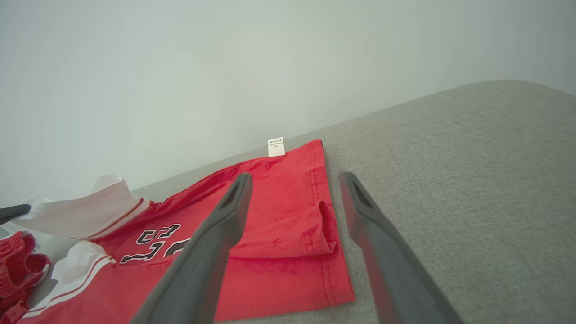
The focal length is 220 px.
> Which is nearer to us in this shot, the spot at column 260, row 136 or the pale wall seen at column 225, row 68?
The pale wall seen at column 225, row 68 is in front.
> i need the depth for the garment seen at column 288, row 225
195 millimetres from the camera.
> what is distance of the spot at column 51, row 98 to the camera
572 millimetres.
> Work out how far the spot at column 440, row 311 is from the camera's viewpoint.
51 millimetres from the camera.
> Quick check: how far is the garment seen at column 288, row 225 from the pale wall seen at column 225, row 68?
They're about 426 millimetres apart.
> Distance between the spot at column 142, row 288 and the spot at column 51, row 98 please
approx 674 millimetres
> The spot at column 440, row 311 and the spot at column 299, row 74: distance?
Looks like 496 millimetres.
